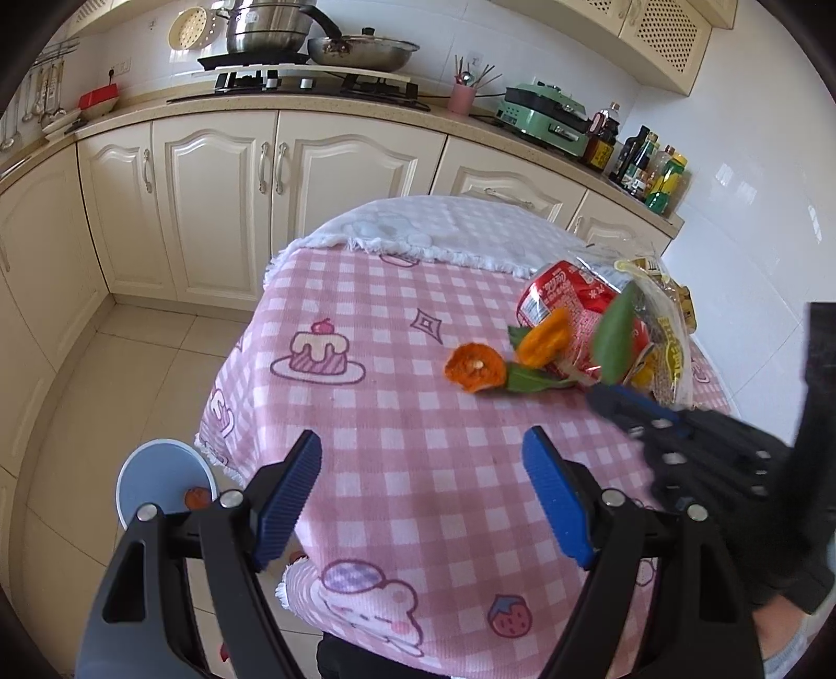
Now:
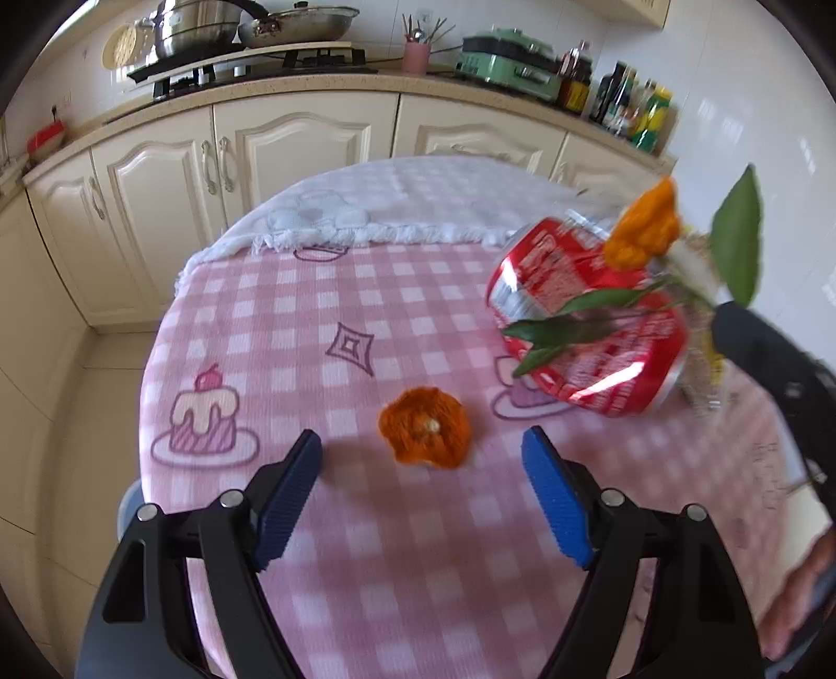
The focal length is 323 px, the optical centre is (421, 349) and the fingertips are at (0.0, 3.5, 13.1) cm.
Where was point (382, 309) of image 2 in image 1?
[446, 305]
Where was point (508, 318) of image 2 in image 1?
[531, 321]
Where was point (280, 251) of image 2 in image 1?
[369, 252]
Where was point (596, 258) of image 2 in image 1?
[592, 291]
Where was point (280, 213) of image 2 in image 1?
[363, 223]
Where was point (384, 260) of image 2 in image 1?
[445, 273]
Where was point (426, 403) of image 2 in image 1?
[478, 351]
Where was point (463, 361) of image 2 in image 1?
[499, 346]
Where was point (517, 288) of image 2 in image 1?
[539, 302]
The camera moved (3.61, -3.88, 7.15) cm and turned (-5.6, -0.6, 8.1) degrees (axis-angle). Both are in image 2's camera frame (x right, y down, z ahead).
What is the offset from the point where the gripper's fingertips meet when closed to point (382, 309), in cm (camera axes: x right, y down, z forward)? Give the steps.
In image 1: (446, 305)
Lens distortion: small
With the camera's turn undone = (446, 305) rotated by (5.6, 0.6, -8.1) degrees = (441, 269)
Shift in x = 441 - 382 = 59 px
Pixels from centre = 441 - 421 = 20 px
Depth = (focal length * move right - pixels from centre * move ahead) / shift = (323 * 3.61 - 20 * 7.15) / 59 = (1166.03 - 143) / 59 = 1023.03 / 59 = 17.3 cm
Right of the camera = (x - centre x) * depth / focal length = (382 - 421) * 17.3 / 323 = -2.1 cm
Down from the camera = (y - centre y) * depth / focal length = (309 - 349) * 17.3 / 323 = -2.1 cm
From the fingertips = (right, down, depth) - fingertips = (-2.1, -2.1, 17.3) - (0.0, 3.5, 13.1) = (-2.1, -5.6, 4.2) cm
Between the fingers? no
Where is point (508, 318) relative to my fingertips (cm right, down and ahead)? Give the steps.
In image 1: (531, 321)
Lens distortion: small
With the camera's turn undone = (531, 321) rotated by (5.6, 0.6, -8.1) degrees = (529, 273)
Shift in y = 273 - 318 = -45 px
Pixels from centre = 273 - 349 = -76 px
Depth = (focal length * move down - pixels from centre * move ahead) / shift = (323 * (-3.88) - (-76) * 7.15) / (-45) = (-1253.24 - (-543.4)) / (-45) = -709.84 / (-45) = 15.8 cm
Right of the camera ≈ 4.4 cm
Down from the camera ≈ -1.5 cm
From the fingertips = (right, down, depth) - fingertips = (4.4, -1.5, 15.8) - (0.0, 3.5, 13.1) = (4.4, -5.0, 2.7) cm
Between the fingers? no
